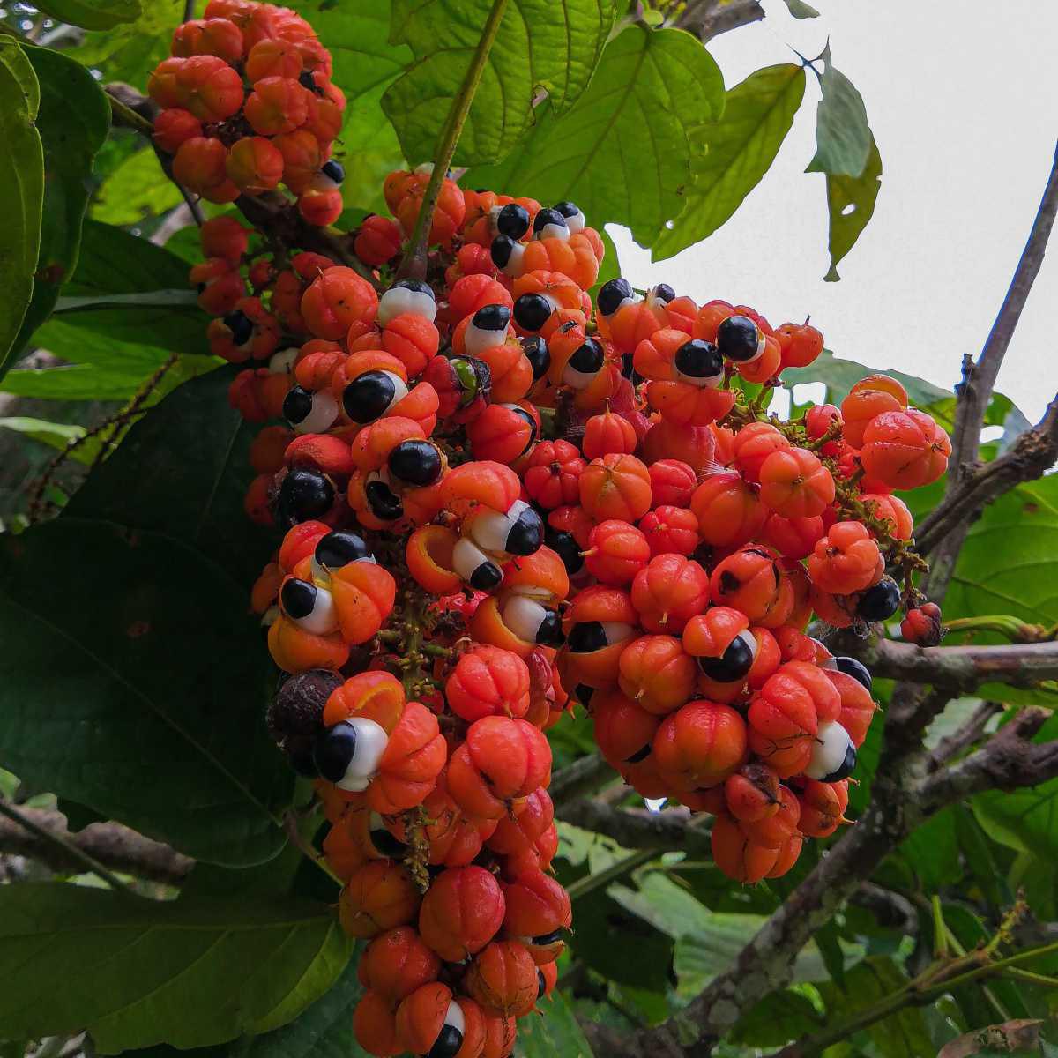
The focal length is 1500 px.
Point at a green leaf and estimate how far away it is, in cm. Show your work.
Pixel: (63, 170)
Edge pixels: (20, 348), (73, 63)
Apparent size = √((73 − 20)² + (348 − 63)²) = 290 px
Physical size ≈ 6.9 cm
Distance from the camera = focal length × physical size ÷ apparent size = 1500 × 6.9 ÷ 290 = 35.7 cm
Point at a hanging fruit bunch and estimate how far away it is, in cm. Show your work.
Pixel: (522, 540)
Edge pixels: (270, 7), (744, 882)
Apparent size = √((744 − 270)² + (882 − 7)²) = 995 px
Physical size ≈ 19.8 cm
Distance from the camera = focal length × physical size ÷ apparent size = 1500 × 19.8 ÷ 995 = 29.8 cm
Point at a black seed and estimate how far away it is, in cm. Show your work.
Pixel: (335, 750)
Edge pixels: (324, 778), (346, 721)
Apparent size = √((346 − 324)² + (778 − 721)²) = 61 px
Physical size ≈ 1.1 cm
Distance from the camera = focal length × physical size ÷ apparent size = 1500 × 1.1 ÷ 61 = 27.0 cm
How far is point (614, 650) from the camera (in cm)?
29.3
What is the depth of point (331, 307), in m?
0.336
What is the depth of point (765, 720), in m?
0.281
